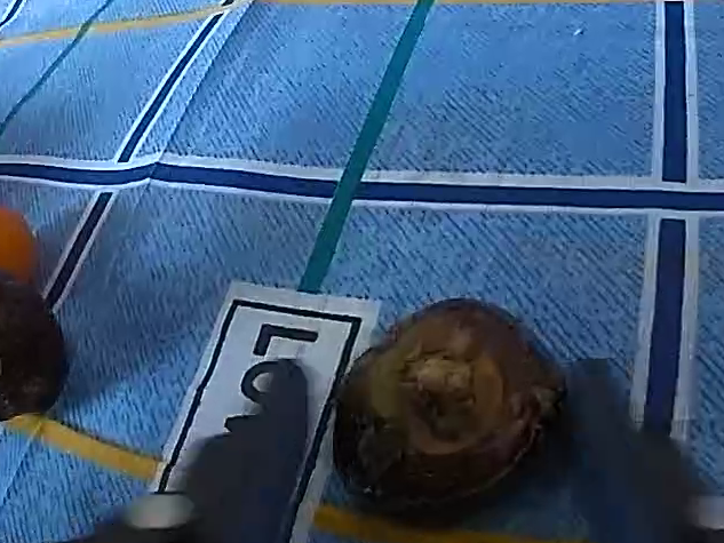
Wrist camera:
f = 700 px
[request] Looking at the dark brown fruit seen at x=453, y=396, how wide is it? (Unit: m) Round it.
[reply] 0.04 m.
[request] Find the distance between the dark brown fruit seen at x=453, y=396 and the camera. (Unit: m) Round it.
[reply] 0.11 m.
